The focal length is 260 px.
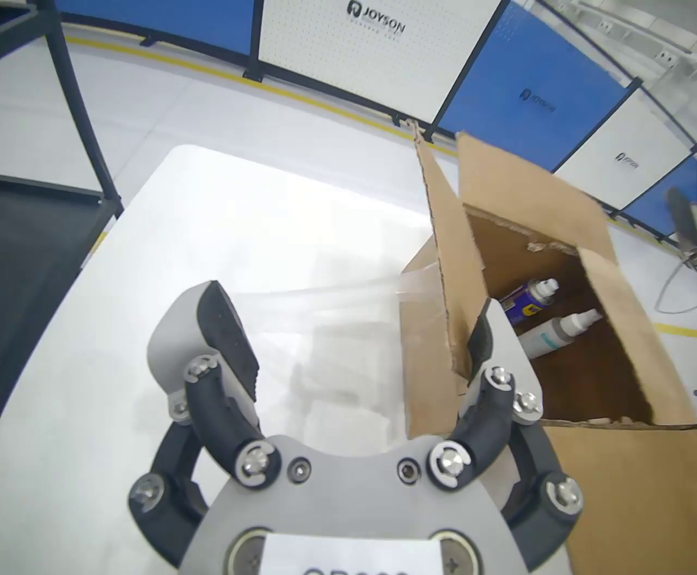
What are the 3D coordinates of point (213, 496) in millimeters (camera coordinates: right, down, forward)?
(-122, 181, 214)

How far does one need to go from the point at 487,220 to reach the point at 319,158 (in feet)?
5.097

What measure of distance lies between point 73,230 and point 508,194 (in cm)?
77.5

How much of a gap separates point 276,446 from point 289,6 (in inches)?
96.22

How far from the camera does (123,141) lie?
1.174m

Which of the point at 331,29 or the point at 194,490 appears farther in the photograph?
the point at 331,29

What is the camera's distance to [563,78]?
193.3cm

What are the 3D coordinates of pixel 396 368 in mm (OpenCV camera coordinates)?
(55, 106, 341)

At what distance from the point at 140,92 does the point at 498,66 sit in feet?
8.097

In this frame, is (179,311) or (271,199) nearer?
(179,311)

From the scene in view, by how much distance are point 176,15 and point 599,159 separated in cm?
390.0

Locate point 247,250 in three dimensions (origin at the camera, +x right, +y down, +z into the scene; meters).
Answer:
(-0.149, -0.053, 0.360)

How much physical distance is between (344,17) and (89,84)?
1.604m

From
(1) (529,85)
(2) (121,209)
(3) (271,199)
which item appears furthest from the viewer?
(1) (529,85)

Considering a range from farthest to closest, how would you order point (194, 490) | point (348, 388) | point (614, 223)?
point (614, 223) → point (348, 388) → point (194, 490)

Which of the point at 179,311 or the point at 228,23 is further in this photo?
the point at 228,23

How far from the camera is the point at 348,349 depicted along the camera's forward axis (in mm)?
334

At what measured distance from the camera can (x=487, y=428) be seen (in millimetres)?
70

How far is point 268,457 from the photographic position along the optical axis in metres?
0.061

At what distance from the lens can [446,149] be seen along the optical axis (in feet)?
7.655

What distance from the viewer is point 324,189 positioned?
486mm

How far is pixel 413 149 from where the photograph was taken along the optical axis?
2.124 metres

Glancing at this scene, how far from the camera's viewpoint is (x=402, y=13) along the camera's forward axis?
1.615 m
